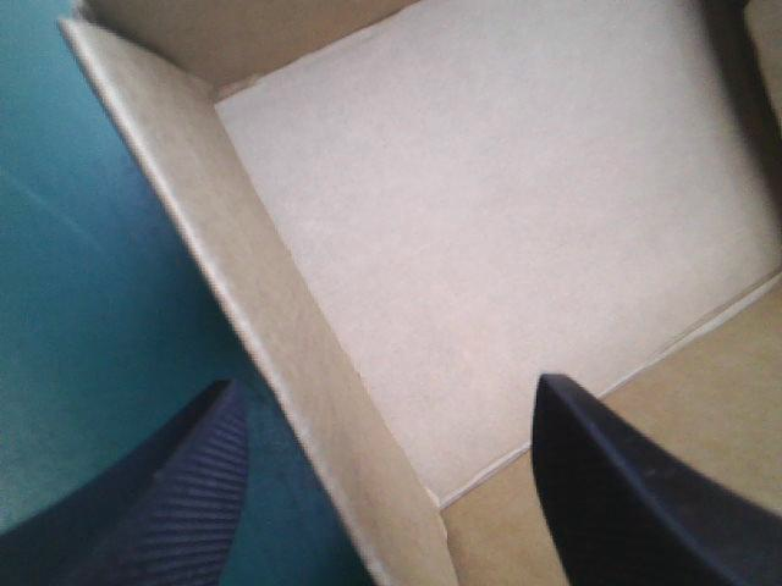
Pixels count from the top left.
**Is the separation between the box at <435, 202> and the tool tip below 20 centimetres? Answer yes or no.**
yes

